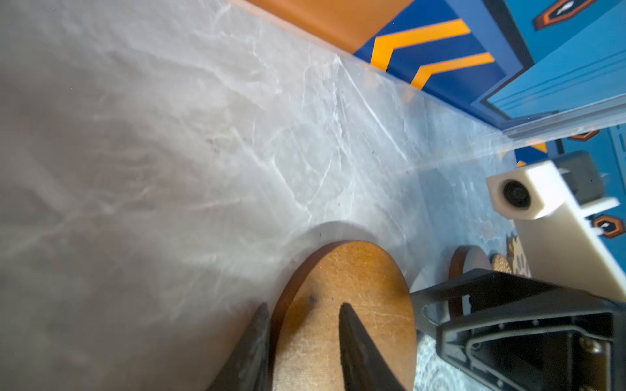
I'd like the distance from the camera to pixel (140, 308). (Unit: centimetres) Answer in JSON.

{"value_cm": 7.4}

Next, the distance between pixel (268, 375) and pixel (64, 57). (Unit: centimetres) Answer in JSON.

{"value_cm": 12.9}

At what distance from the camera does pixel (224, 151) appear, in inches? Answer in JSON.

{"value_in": 3.9}

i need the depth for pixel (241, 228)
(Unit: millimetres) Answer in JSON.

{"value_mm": 99}

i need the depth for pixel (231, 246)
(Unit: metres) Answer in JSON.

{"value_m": 0.095}

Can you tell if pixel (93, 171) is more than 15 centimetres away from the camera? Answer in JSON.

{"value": false}

